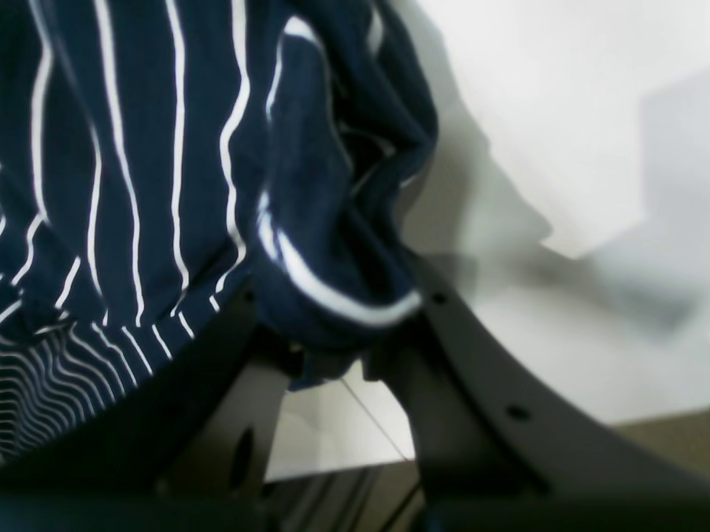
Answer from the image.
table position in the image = (572, 133)
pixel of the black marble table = black marble table not visible
